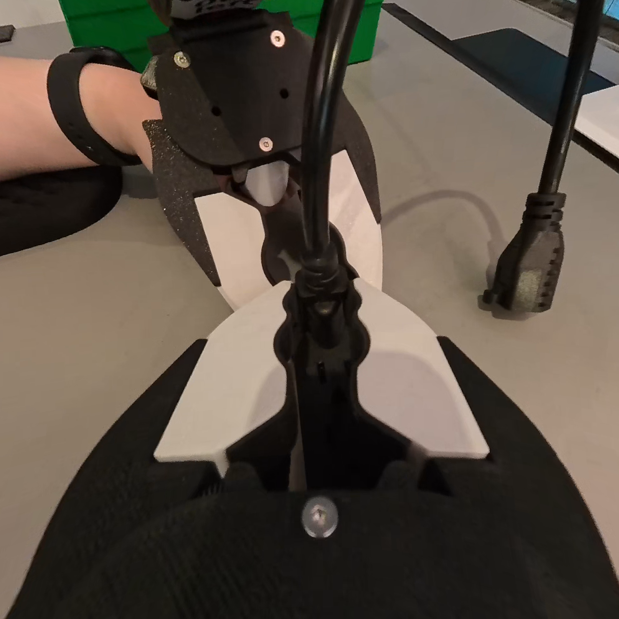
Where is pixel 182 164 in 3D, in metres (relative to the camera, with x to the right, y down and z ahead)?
(-0.053, -0.062, 0.132)

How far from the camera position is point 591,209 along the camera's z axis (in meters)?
0.220

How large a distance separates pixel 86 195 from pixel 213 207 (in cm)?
15.4

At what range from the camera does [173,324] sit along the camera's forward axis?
0.192 meters

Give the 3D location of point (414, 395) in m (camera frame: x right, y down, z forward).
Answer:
(0.026, 0.021, 0.076)

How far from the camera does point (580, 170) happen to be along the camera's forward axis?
0.240m

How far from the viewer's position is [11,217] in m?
0.217

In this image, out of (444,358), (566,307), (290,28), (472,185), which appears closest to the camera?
(444,358)

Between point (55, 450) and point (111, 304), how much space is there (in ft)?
0.274

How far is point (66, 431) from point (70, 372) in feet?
0.107

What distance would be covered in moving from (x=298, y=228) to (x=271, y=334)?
145mm

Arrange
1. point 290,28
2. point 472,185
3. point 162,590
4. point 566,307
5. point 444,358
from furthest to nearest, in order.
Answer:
point 472,185, point 566,307, point 290,28, point 444,358, point 162,590

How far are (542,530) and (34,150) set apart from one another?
0.301 m

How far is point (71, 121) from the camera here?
18.9cm

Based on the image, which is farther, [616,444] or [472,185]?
[472,185]

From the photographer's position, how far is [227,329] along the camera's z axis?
0.101 metres

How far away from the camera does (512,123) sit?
0.275 m

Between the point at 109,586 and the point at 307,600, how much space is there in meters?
0.028

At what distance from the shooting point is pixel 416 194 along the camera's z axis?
0.236 meters

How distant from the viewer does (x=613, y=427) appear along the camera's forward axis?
0.491ft

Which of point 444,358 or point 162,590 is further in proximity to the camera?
point 444,358

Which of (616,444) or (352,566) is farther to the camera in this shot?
(616,444)

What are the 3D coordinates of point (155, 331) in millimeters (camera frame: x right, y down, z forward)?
(-91, 12, 190)
